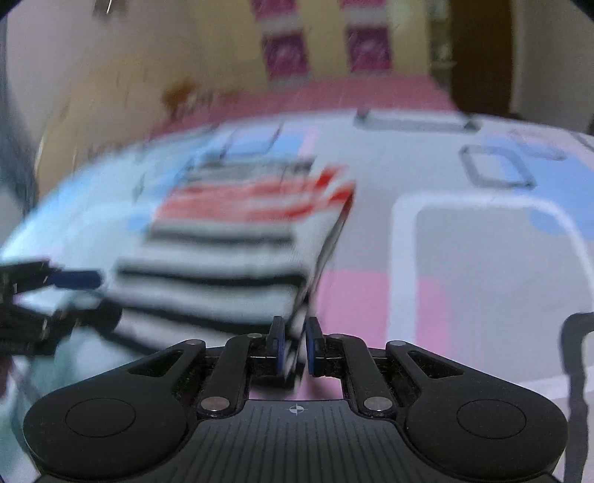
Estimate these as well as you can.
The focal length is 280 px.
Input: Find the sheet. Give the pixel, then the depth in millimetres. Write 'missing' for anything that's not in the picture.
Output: 483,279, 202 mm
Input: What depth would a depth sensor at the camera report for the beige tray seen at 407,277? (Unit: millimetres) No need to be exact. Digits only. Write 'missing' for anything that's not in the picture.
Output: missing
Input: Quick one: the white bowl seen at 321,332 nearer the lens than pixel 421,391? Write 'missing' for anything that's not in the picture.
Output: missing
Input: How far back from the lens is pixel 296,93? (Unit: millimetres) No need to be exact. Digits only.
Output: 1618
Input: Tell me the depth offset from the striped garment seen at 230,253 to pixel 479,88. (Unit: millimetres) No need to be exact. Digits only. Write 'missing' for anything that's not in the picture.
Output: 1747
